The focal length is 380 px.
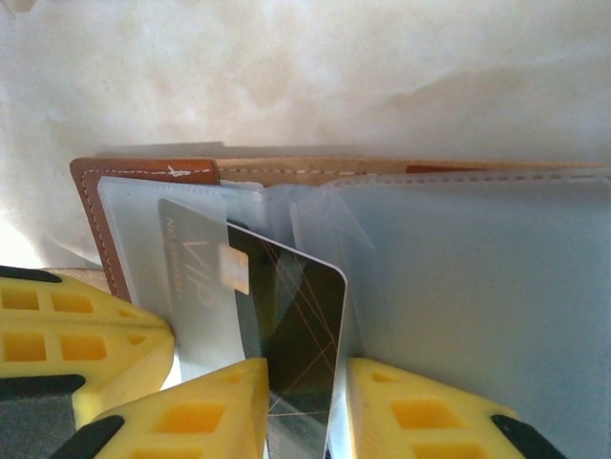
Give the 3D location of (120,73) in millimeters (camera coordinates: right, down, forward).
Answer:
(-47, -41, 95)

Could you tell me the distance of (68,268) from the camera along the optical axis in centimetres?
14.7

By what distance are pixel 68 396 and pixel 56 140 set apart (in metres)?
0.083

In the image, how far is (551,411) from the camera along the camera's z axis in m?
0.070

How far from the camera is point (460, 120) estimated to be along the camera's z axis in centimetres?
6.2

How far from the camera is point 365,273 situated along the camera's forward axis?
79mm

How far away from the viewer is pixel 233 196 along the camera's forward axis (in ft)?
0.275

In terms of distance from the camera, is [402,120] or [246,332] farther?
[246,332]

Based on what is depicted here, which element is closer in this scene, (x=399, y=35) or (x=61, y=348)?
(x=399, y=35)

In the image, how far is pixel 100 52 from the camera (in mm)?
96

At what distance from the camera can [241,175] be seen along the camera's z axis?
0.278ft

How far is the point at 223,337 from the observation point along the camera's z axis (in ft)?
0.342

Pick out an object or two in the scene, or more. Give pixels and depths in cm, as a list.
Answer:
- black card (296, 306): 8.7 cm

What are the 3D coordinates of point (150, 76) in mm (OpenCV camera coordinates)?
(-38, -38, 91)

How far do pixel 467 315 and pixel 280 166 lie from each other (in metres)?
0.048

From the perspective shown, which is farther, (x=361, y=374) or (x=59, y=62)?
(x=59, y=62)

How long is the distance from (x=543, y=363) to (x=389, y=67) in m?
0.061

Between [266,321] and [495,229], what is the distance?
0.184ft
